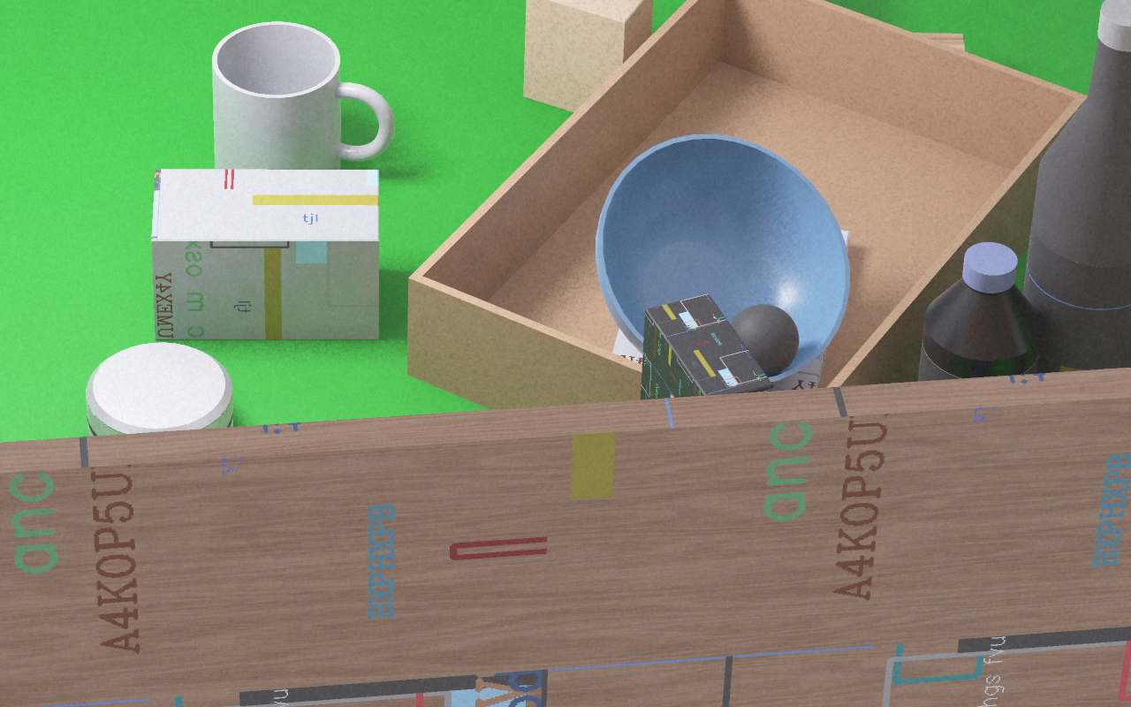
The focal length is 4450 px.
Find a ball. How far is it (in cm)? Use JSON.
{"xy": [768, 336], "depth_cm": 259.3}
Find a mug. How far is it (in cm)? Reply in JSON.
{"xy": [286, 102], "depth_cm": 272.9}
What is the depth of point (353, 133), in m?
2.837
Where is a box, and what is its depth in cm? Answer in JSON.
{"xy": [266, 254], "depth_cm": 263.5}
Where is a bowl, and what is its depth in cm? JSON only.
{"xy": [722, 239], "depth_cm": 268.0}
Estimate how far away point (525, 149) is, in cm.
282.9
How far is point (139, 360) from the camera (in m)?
2.606
